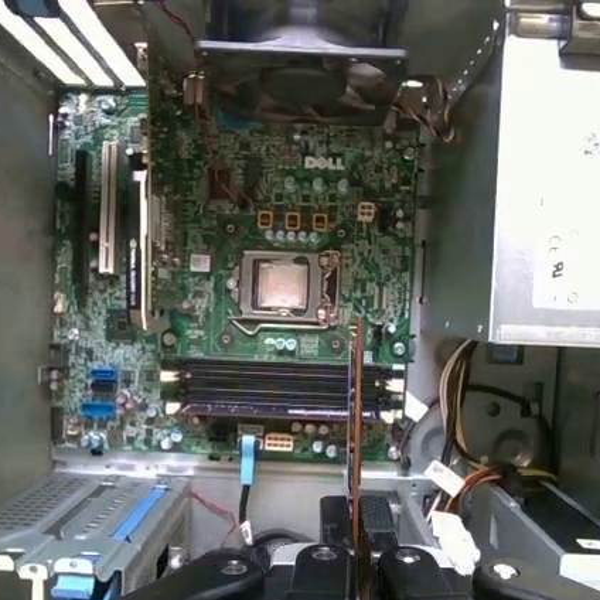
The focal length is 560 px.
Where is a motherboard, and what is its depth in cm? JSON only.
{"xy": [227, 246], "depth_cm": 38.0}
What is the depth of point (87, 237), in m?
0.370
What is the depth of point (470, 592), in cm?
11.3
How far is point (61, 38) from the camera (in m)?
0.305
